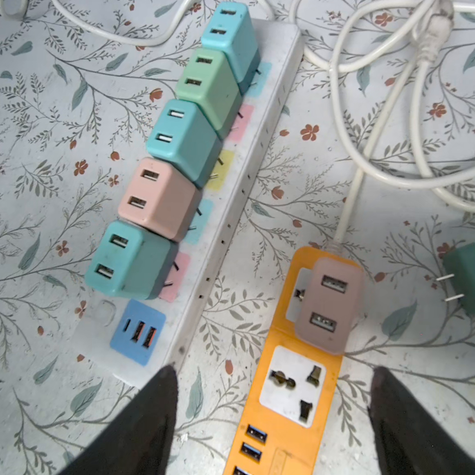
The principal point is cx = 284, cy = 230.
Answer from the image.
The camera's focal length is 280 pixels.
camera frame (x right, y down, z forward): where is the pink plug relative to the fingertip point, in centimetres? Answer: (2.5, -1.5, 4.0)
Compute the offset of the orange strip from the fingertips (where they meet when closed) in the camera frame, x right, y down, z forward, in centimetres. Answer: (0.9, 7.5, 6.6)
